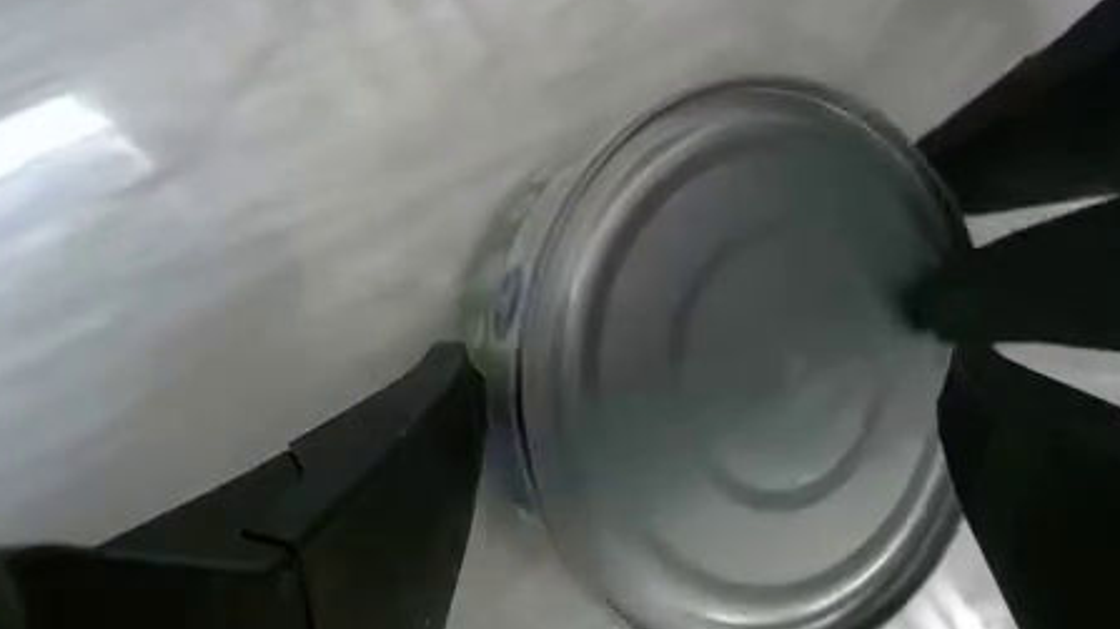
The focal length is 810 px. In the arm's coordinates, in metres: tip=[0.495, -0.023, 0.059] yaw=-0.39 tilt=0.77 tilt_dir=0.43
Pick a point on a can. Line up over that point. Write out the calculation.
Can: pixel (727, 364)
Where the gripper would land: (697, 387)
Gap right in the picture ≈ 0.005 m
Gap up in the picture ≈ 0.003 m
Picture right, in the arm's axes = (cos(yaw), sin(yaw)) = (cos(-0.39), sin(-0.39)) = (0.925, -0.380)
Picture up, in the arm's axes = (-sin(yaw), cos(yaw)) = (0.380, 0.925)
Move = gap right · picture right + gap up · picture up = 0.005 · (0.925, -0.380) + 0.003 · (0.380, 0.925) = (0.006, 0.001) m
New position = tip + move = (0.495, -0.023) + (0.006, 0.001) = (0.501, -0.022) m
Length of the move = √(0.006² + 0.001²) = 0.006 m
Lined up before moving (within 0.02 m)? 0.006 < 0.02, so yes
